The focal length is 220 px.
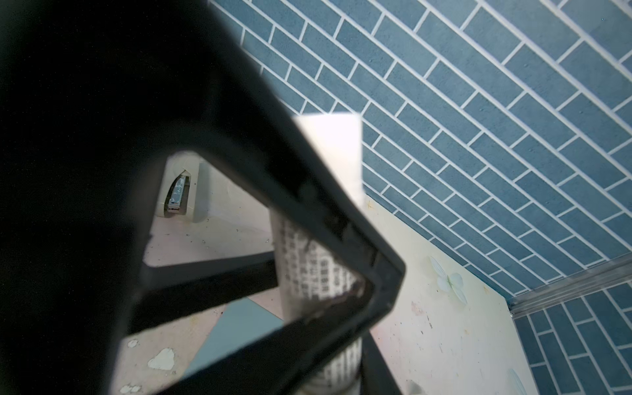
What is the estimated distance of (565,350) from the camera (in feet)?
1.66

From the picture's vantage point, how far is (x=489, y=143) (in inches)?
17.78

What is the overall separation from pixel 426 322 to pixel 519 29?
0.49 meters

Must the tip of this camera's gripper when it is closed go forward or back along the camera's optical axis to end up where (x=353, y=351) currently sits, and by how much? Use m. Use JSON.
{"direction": "back", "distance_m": 0.036}

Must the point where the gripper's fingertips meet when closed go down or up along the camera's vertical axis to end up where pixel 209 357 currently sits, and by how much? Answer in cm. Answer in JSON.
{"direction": "down", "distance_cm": 9.7}

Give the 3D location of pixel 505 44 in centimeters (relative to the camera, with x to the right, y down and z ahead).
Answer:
(30.6, -25.4, 37.1)

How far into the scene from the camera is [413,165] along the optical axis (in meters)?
0.53

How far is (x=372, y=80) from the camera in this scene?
1.514ft

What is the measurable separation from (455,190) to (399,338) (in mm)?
342

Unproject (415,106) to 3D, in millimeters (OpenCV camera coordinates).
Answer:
(195, -195, 460)

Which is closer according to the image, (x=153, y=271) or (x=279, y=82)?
(x=153, y=271)

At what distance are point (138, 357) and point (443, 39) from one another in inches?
23.34

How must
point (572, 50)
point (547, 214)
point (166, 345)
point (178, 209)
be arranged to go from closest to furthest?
point (166, 345)
point (178, 209)
point (572, 50)
point (547, 214)

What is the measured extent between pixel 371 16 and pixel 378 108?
152 mm

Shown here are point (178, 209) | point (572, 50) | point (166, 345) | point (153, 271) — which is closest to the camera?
point (153, 271)

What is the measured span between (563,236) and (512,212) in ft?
0.39

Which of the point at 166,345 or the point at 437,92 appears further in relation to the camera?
the point at 437,92

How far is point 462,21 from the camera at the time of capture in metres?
0.37

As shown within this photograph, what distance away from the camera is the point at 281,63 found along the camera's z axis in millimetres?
503

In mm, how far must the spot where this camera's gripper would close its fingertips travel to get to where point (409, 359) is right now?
340

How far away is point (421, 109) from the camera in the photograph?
46.0 centimetres

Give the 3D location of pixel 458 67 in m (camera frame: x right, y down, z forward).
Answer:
(0.250, -0.239, 0.406)

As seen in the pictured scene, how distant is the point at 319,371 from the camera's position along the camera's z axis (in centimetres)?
4.7

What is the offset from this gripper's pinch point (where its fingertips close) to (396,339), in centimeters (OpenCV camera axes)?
(12.2, 15.0, 26.6)

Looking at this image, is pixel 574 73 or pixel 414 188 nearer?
pixel 574 73

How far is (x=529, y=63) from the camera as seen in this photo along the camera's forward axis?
0.37m

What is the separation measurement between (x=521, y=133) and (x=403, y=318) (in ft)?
1.30
